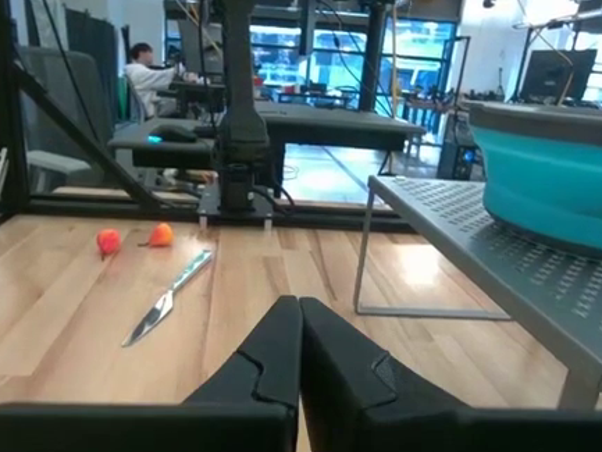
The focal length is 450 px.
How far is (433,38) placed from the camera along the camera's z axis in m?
4.717

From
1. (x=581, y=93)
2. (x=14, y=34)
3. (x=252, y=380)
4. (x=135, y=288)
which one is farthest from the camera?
(x=581, y=93)

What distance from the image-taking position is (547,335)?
0.203 m

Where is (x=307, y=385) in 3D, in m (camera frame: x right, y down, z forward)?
(0.001, 0.031, 0.087)

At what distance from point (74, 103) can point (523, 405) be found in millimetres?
1803

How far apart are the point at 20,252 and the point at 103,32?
5198 mm

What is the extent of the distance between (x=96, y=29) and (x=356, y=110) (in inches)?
176.48

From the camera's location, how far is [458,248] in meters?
0.286

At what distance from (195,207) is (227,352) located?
0.394m

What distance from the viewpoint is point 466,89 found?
487.4 cm

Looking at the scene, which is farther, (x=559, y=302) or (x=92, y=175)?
(x=92, y=175)

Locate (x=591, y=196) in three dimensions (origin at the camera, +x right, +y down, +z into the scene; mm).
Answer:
(158, -16, 260)

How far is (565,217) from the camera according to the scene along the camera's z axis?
0.914 ft

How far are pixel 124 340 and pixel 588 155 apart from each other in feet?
1.257

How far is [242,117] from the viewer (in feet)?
2.349

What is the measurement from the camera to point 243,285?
54.7 centimetres

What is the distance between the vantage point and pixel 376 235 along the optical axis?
77.7 cm

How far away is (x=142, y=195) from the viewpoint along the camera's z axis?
0.728 meters

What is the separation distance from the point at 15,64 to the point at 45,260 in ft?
1.013

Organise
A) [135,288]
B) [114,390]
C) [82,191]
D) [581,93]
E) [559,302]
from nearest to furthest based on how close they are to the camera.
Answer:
1. [559,302]
2. [114,390]
3. [135,288]
4. [82,191]
5. [581,93]

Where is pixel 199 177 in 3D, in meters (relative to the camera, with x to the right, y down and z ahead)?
(-0.253, -0.120, 1.103)

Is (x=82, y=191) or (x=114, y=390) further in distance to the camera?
(x=82, y=191)

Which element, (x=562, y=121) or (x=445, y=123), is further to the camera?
(x=445, y=123)
